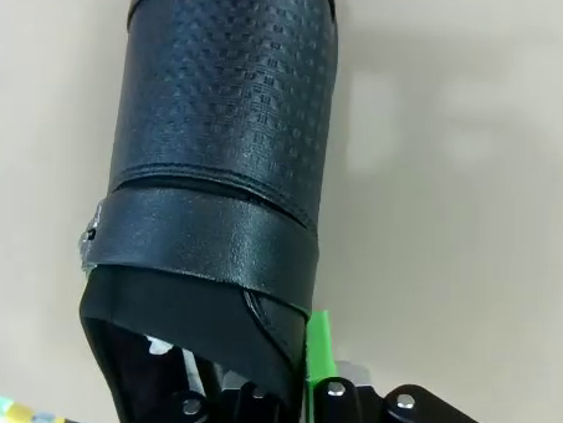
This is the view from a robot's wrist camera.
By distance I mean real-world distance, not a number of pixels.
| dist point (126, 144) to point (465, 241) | 16.1cm |
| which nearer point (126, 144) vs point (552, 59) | Point (126, 144) |
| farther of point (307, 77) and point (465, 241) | Point (465, 241) |
